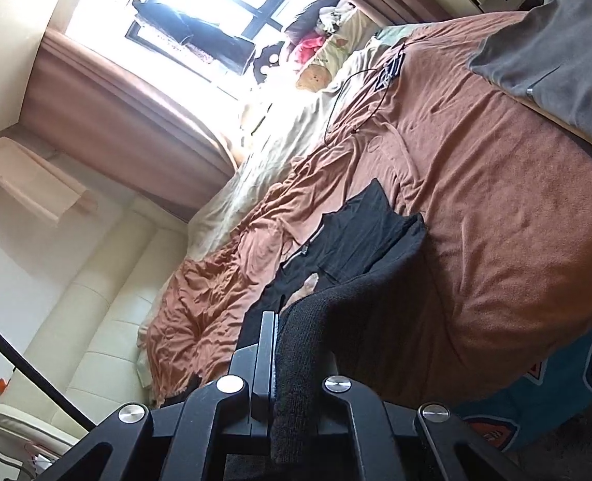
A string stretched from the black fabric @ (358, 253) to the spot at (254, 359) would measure 0.40 meters.
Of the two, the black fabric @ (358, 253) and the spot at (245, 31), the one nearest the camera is the black fabric @ (358, 253).
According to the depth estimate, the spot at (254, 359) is 0.10 meters from the camera.
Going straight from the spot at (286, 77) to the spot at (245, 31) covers 0.87 meters.
